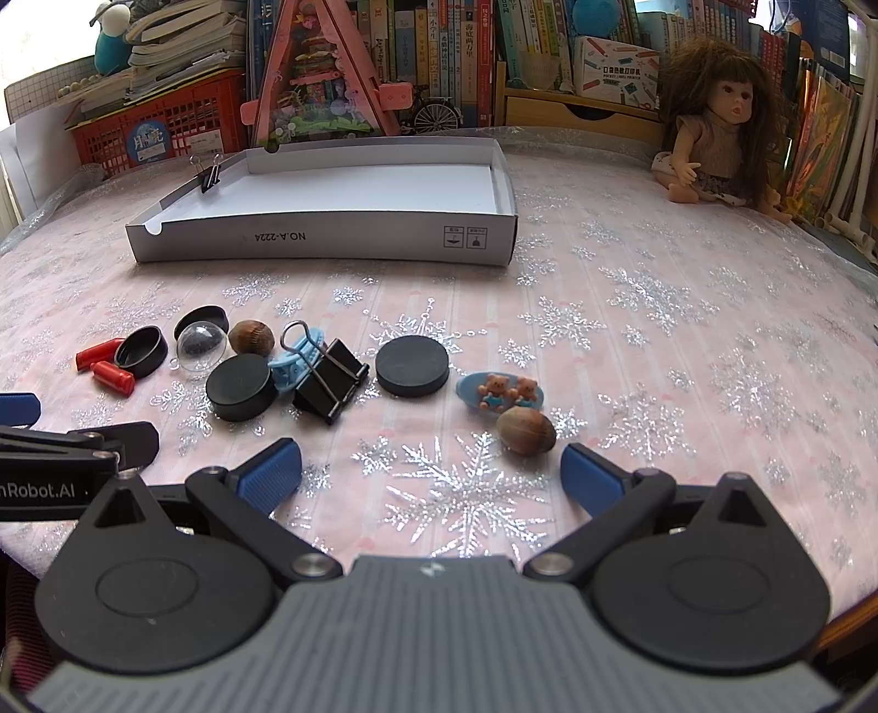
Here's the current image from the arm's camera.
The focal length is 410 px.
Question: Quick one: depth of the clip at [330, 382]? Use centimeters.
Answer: 17.0

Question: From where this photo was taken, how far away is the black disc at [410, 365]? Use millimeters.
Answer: 182

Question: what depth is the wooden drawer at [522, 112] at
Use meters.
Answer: 0.478

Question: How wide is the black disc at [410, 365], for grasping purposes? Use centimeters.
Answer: 3.2

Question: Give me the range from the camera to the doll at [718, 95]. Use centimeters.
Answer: 33.8

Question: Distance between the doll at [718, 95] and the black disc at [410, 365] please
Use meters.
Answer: 0.507

